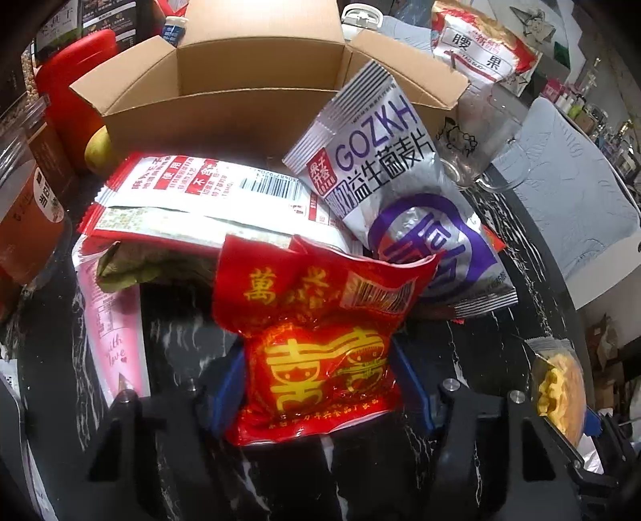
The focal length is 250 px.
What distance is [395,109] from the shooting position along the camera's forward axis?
0.074 metres

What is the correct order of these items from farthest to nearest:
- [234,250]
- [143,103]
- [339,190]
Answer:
[143,103], [339,190], [234,250]

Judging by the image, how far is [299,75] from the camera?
0.271 meters

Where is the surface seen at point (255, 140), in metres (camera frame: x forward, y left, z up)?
(0.127, 0.038, 0.077)

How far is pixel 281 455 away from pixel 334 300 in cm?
8.4

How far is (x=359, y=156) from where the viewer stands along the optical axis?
0.089 m

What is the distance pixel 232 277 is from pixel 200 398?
0.143ft

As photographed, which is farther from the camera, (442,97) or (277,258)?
(442,97)

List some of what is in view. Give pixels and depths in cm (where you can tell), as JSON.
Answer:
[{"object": "red packet", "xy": [320, 353], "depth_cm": 9.2}, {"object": "black marble table", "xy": [180, 348], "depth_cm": 11.3}, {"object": "pink packet", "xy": [107, 320]}, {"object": "open cardboard box", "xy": [208, 108], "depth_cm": 9.8}]

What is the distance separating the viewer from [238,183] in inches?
4.06

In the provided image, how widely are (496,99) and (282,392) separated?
0.802 ft

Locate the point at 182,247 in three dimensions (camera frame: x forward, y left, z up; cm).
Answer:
(8.4, 5.3, 0.9)

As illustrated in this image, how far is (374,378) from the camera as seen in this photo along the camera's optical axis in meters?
0.099

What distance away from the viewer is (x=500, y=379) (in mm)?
133

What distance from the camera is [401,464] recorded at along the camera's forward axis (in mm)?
100

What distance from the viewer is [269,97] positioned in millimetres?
103

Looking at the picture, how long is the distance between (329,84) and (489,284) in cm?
35.5

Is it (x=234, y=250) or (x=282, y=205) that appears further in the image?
(x=282, y=205)
